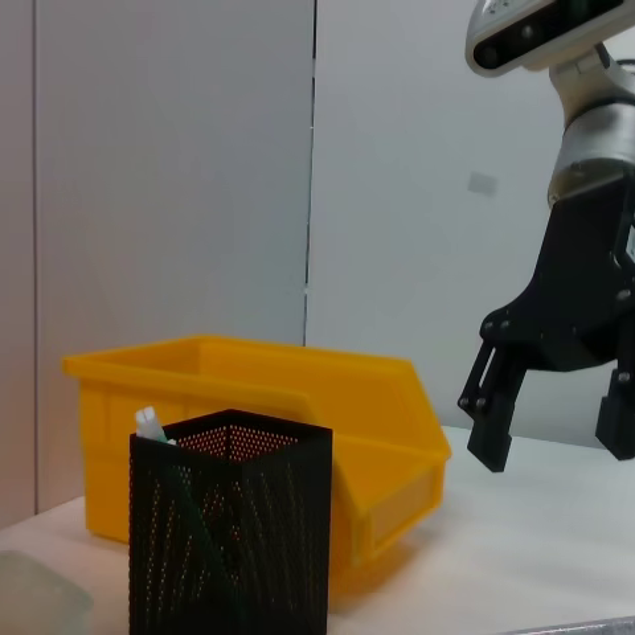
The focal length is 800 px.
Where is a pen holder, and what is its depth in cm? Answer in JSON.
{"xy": [229, 515], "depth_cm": 35.7}
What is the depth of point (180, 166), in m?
0.68
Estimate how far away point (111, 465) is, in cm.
51.2
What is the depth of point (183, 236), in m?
0.69
